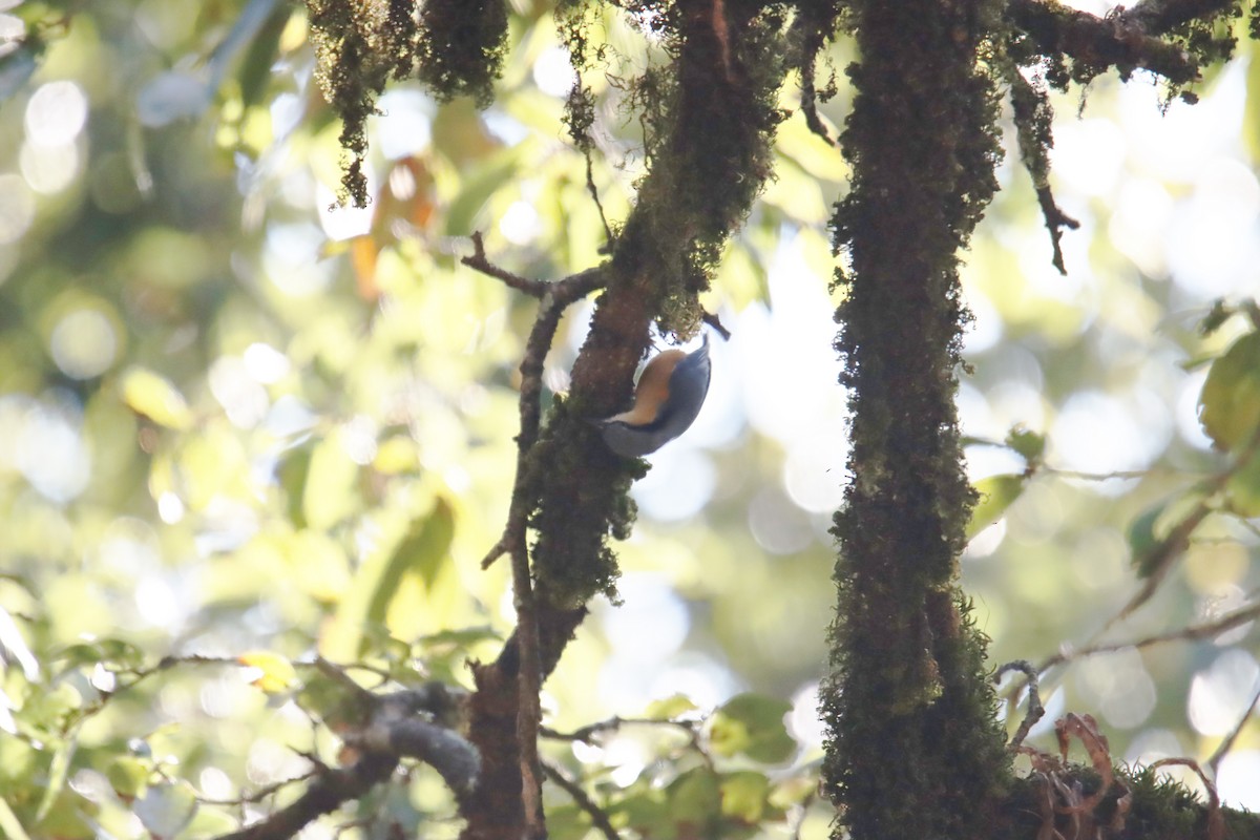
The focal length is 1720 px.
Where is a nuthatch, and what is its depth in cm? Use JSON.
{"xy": [660, 403], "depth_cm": 117.6}
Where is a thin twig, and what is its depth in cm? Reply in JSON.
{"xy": [1038, 152], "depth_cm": 118.6}
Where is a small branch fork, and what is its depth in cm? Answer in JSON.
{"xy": [1032, 700], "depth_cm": 117.3}
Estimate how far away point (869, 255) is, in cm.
105.5
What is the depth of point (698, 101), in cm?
110.0
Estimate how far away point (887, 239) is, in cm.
105.0
